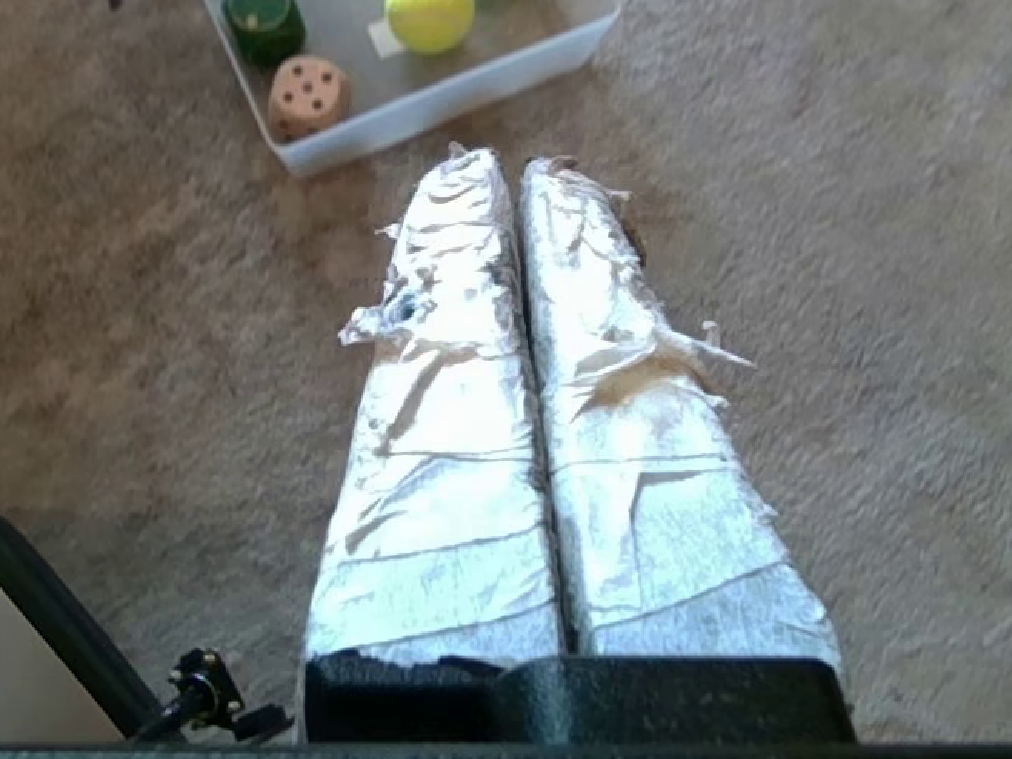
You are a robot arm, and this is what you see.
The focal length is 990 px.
Find the true width of the tan die at (306,96).
(a) 0.06 metres (b) 0.16 metres (c) 0.10 metres (d) 0.03 metres

a

Depth reading at the tan die at (306,96)?
(a) 0.69 metres (b) 0.38 metres

a

Depth estimate for the dark green die at (265,20), please.
(a) 0.71 metres (b) 1.83 metres (c) 1.14 metres

a

